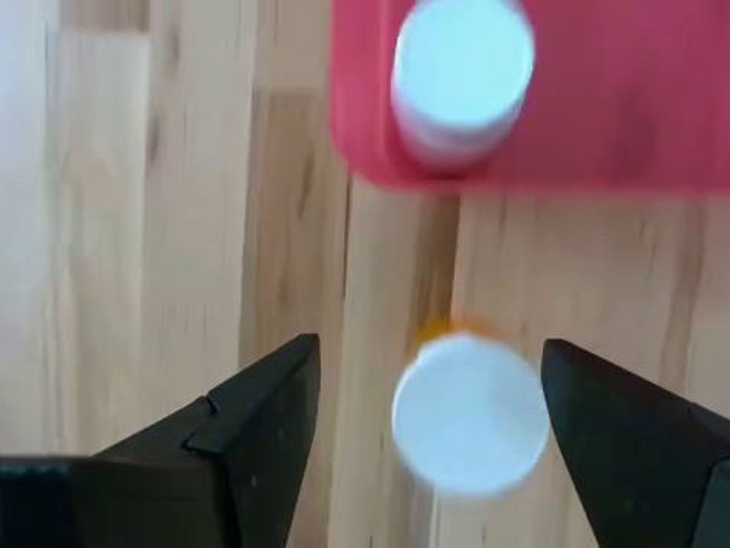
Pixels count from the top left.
Relative to the gripper, the cap seen at (470, 414) is on the right.
Only counting the approach direction, the cap seen at (470, 414) is forward of the fingertip plane by 1.0 inches.
